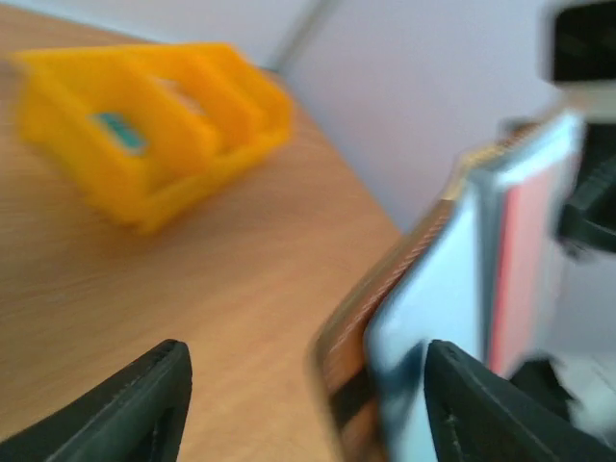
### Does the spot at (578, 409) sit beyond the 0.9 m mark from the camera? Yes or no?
No.

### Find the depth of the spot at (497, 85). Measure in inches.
Roughly 25.9 in.

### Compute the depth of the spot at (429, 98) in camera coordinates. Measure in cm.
Around 72.3 cm.

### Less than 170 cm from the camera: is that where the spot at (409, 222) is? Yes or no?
Yes.

